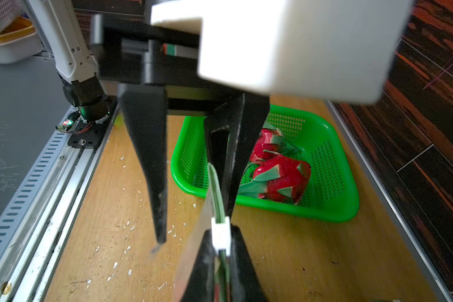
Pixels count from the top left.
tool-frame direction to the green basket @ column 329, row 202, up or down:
down
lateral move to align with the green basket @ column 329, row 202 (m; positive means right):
0.24
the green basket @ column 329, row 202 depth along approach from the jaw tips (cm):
24
